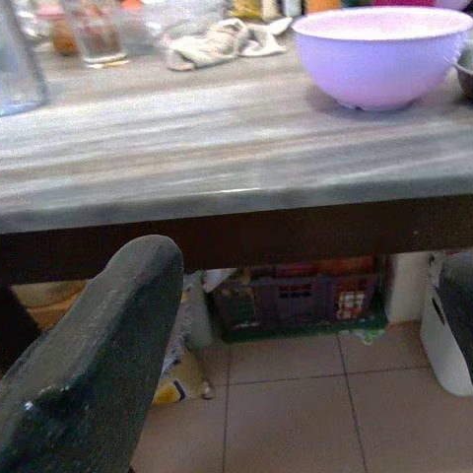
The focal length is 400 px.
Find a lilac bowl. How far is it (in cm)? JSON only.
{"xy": [381, 55], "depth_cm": 27.8}
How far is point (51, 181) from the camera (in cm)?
26.8
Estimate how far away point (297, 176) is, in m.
0.255
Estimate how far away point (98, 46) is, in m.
0.520
